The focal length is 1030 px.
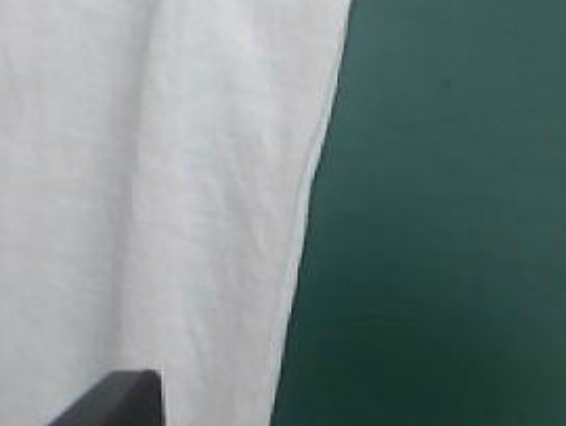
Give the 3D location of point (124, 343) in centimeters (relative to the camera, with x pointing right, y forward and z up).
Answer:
(-3.3, 22.2, -2.7)

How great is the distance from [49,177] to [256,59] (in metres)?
0.052

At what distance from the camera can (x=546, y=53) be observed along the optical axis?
23.1 centimetres

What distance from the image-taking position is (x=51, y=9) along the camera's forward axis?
234mm

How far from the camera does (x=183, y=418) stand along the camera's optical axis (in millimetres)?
219

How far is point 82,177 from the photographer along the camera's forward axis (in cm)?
23.0

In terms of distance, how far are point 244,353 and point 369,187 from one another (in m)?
0.046

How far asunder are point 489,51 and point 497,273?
51mm

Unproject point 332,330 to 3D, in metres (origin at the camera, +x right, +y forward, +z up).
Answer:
(0.011, 0.230, -0.026)

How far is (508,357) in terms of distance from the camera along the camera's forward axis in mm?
227

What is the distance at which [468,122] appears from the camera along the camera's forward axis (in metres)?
0.231

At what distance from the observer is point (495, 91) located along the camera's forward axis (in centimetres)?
23.1

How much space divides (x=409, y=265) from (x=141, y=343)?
0.060 m

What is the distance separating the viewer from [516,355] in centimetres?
22.7

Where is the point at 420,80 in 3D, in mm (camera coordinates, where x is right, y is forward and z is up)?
(31, 233, 30)

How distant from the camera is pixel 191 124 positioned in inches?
8.88

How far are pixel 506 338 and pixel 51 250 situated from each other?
101 mm

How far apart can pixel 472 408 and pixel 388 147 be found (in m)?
0.060
